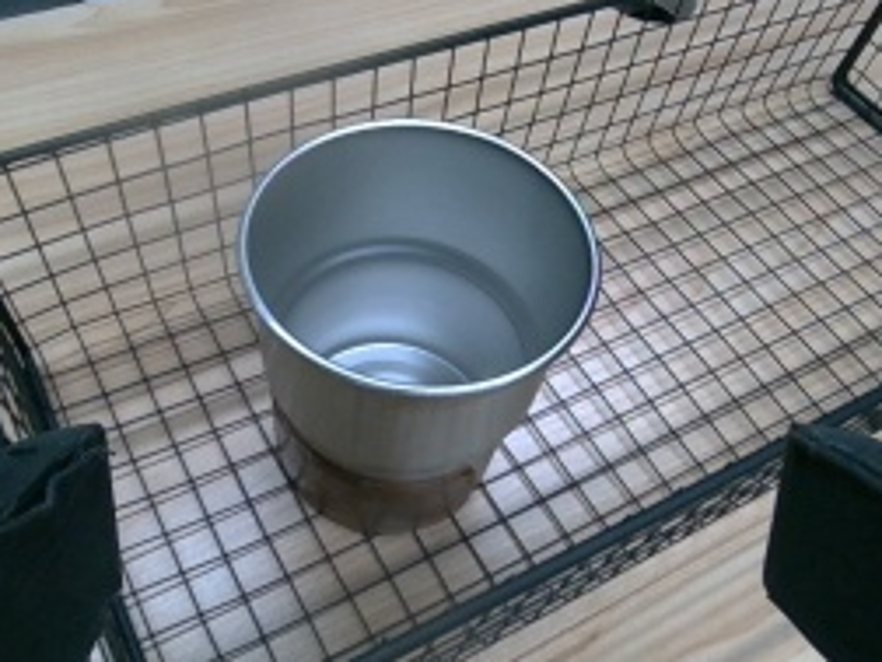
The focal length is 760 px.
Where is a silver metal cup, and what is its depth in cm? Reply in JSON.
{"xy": [418, 309], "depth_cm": 23.6}
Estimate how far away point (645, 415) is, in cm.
24.7
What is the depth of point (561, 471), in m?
0.235
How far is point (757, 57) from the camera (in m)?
0.349
